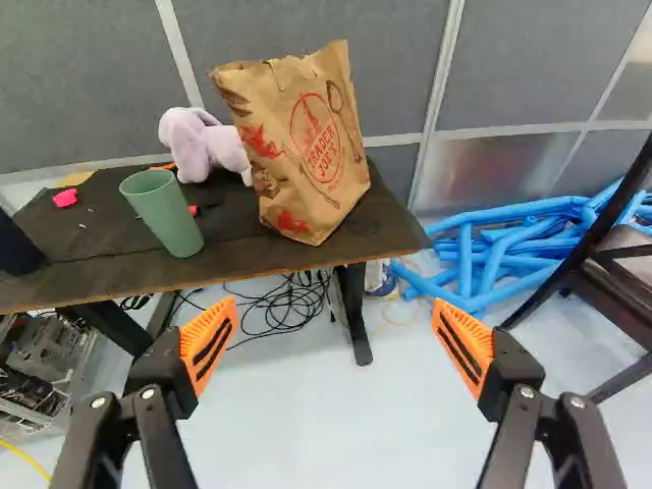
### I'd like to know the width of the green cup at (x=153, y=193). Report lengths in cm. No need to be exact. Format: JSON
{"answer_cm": 8}

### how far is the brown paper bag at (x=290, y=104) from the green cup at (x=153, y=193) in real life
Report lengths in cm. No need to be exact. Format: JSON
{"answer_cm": 29}

